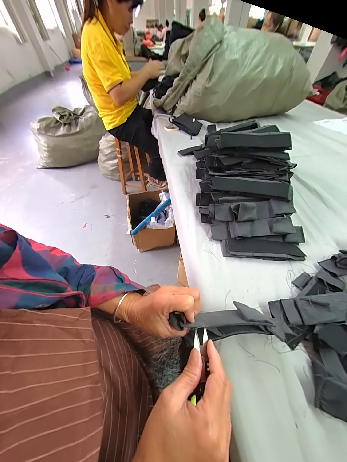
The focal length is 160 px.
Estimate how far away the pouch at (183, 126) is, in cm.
88.2
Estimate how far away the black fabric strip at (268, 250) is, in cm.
39.7
